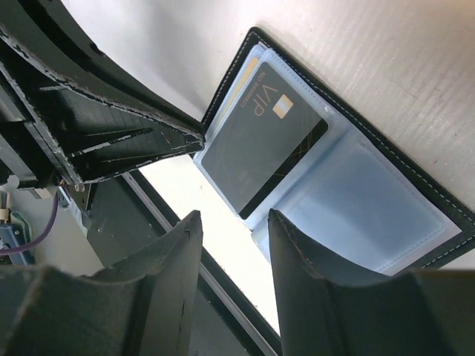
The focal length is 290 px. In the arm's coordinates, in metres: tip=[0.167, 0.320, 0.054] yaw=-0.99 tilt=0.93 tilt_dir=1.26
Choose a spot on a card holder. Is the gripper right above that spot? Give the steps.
Card holder: at (418, 226)
Going straight down, the gripper lands at: (274, 201)
Error right in the picture ≈ 0.076 m
Error up in the picture ≈ 0.001 m
Picture right, in the arm's axes = (cos(yaw), sin(yaw)) = (cos(-0.99), sin(-0.99)) = (0.549, -0.836)
Picture up, in the arm's axes = (-sin(yaw), cos(yaw)) = (0.836, 0.549)
Move = error right * picture right + error up * picture up = 0.076 * (0.549, -0.836) + 0.001 * (0.836, 0.549) = (0.043, -0.063) m
New position = tip + move = (0.167, 0.320) + (0.043, -0.063) = (0.210, 0.257) m
Distance to move = sqrt(0.043^2 + (-0.063)^2) = 0.076 m
Lined up (within 0.02 m)? 0.076 >= 0.02, so no
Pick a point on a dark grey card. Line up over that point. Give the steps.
Dark grey card: at (272, 126)
Going straight down, the gripper lands at: (274, 201)
Error right in the picture ≈ 0.001 m
Error up in the picture ≈ 0.045 m
Picture right, in the arm's axes = (cos(yaw), sin(yaw)) = (cos(-0.99), sin(-0.99)) = (0.549, -0.836)
Picture up, in the arm's axes = (-sin(yaw), cos(yaw)) = (0.836, 0.549)
Move = error right * picture right + error up * picture up = 0.001 * (0.549, -0.836) + 0.045 * (0.836, 0.549) = (0.038, 0.024) m
New position = tip + move = (0.167, 0.320) + (0.038, 0.024) = (0.205, 0.344) m
Distance to move = sqrt(0.038^2 + 0.024^2) = 0.045 m
Lined up before the move (within 0.02 m)? 0.045 >= 0.02, so no
